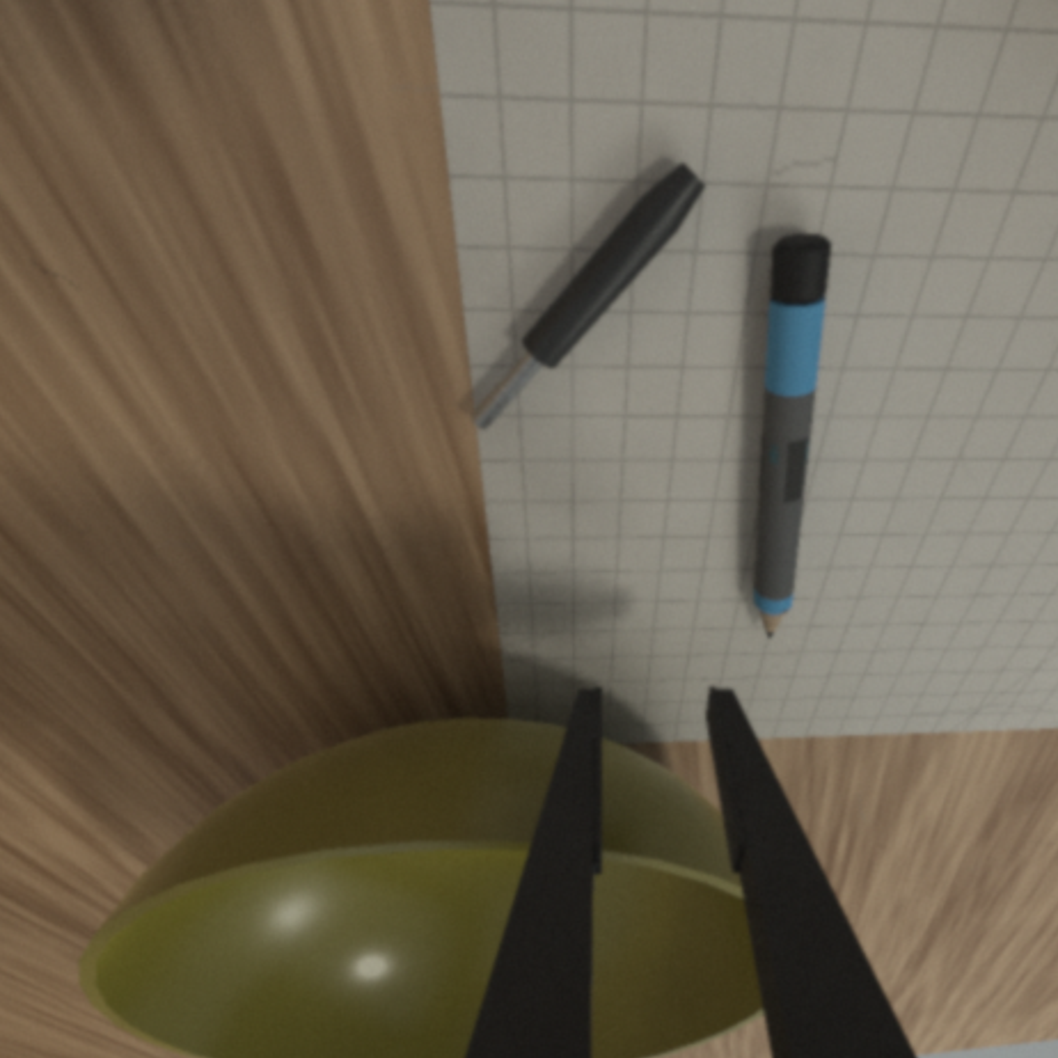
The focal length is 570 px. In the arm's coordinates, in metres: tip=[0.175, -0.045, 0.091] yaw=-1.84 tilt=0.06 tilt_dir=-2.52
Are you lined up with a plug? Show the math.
Plug: at (596, 285)
Where the gripper would land: (640, 600)
Offset right in the image ≈ -0.010 m
Offset up in the image ≈ 0.078 m
Image right, in the arm's axes = (cos(yaw), sin(yaw)) = (cos(-1.84), sin(-1.84)) = (-0.266, -0.964)
Image up, in the arm's axes = (-sin(yaw), cos(yaw)) = (0.964, -0.266)
Move = offset right × image right + offset up × image up = -0.010 × (-0.266, -0.964) + 0.078 × (0.964, -0.266) = (0.078, -0.011) m
Target = tip + move = (0.175, -0.045) + (0.078, -0.011) = (0.253, -0.056) m
Distance to move = √(0.078² + (-0.011)²) = 0.079 m
Lined up (within 0.02 m)? 0.079 ≥ 0.02, so no
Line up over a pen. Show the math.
Pen: at (788, 415)
Where the gripper would land: (640, 600)
Offset right in the image ≈ 0.024 m
Offset up in the image ≈ 0.054 m
Image right, in the arm's axes = (cos(yaw), sin(yaw)) = (cos(-1.84), sin(-1.84)) = (-0.266, -0.964)
Image up, in the arm's axes = (-sin(yaw), cos(yaw)) = (0.964, -0.266)
Move = offset right × image right + offset up × image up = 0.024 × (-0.266, -0.964) + 0.054 × (0.964, -0.266) = (0.046, -0.037) m
Target = tip + move = (0.175, -0.045) + (0.046, -0.037) = (0.221, -0.082) m
Distance to move = √(0.046² + (-0.037)²) = 0.059 m
Lined up before the move (within 0.02 m)? 0.059 ≥ 0.02, so no
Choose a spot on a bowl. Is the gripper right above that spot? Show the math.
Bowl: at (417, 921)
Where the gripper would land: (640, 600)
Offset right in the image ≈ -0.075 m
Offset up in the image ≈ -0.138 m
Image right, in the arm's axes = (cos(yaw), sin(yaw)) = (cos(-1.84), sin(-1.84)) = (-0.266, -0.964)
Image up, in the arm's axes = (-sin(yaw), cos(yaw)) = (0.964, -0.266)
Move = offset right × image right + offset up × image up = -0.075 × (-0.266, -0.964) + (-0.138) × (0.964, -0.266) = (-0.113, 0.109) m
Target = tip + move = (0.175, -0.045) + (-0.113, 0.109) = (0.062, 0.064) m
Distance to move = √((-0.113)² + 0.109²) = 0.157 m
Lined up (within 0.02 m)? 0.157 ≥ 0.02, so no
